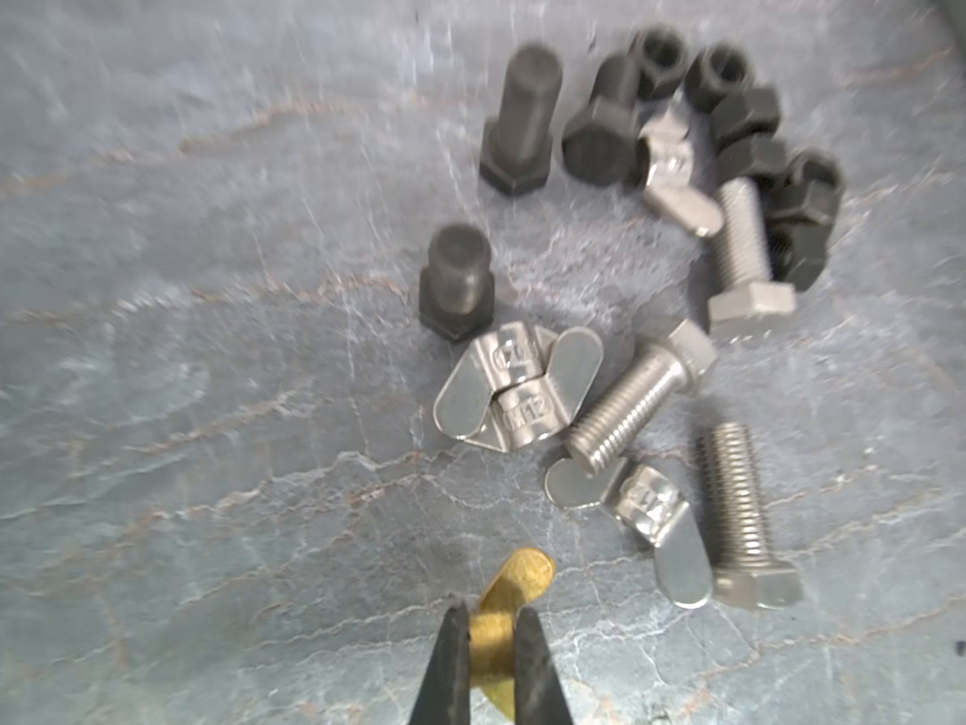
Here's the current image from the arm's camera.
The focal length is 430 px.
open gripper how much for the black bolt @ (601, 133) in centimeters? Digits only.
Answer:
2.0
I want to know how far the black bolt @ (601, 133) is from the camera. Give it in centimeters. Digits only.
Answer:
13.7
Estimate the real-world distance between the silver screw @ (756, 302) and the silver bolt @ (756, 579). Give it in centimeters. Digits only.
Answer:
7.6
